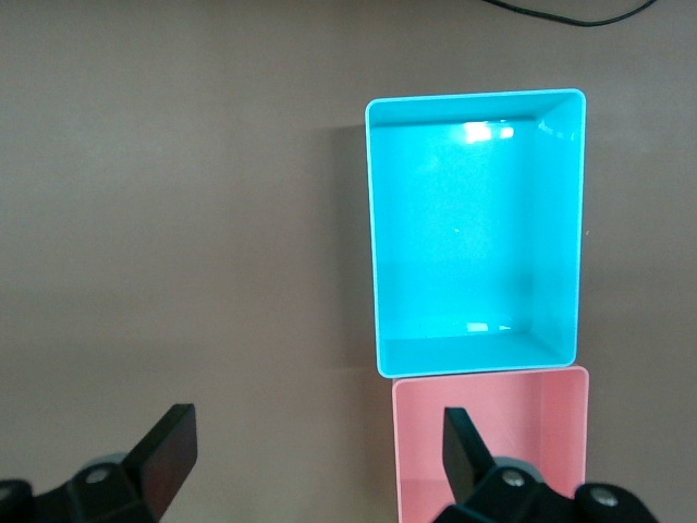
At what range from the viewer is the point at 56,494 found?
0.347ft

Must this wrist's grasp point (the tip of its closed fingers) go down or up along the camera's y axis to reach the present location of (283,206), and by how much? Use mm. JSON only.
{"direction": "up", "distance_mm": 136}

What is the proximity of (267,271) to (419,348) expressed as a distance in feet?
0.758

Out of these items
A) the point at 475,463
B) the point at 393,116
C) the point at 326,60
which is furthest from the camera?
the point at 326,60

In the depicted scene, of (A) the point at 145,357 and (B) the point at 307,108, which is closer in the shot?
(B) the point at 307,108

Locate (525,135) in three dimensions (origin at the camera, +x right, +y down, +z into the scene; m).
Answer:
(0.231, -0.169, 0.556)

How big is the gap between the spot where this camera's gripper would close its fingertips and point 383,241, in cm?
42.4

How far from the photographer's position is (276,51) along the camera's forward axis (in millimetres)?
537

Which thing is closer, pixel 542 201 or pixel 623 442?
pixel 542 201

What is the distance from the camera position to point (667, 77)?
1.803 ft

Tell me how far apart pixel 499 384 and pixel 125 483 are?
1.910 ft

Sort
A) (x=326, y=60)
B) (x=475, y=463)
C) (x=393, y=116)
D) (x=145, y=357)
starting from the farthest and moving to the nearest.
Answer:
(x=145, y=357)
(x=326, y=60)
(x=393, y=116)
(x=475, y=463)

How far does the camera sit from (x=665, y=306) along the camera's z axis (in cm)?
59.5

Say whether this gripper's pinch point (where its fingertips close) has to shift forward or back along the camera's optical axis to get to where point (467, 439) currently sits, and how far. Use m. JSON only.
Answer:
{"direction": "back", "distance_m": 0.040}

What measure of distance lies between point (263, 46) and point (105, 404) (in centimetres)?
54.6

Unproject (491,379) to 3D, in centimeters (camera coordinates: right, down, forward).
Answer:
(20.3, 16.8, 60.7)

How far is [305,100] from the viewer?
547mm

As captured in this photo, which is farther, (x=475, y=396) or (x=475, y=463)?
(x=475, y=396)

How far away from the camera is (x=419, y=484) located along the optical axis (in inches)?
24.87

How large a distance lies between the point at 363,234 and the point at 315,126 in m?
0.155

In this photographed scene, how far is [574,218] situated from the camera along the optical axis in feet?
1.578

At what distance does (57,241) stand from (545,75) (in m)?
0.690

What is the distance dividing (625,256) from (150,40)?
2.288 feet

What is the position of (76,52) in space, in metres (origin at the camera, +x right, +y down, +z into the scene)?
(-0.351, -0.269, 0.533)

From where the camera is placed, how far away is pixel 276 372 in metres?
0.602

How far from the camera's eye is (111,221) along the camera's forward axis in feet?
1.861

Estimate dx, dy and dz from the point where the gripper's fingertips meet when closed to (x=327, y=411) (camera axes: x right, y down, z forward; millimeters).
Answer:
(-24, 156, 449)
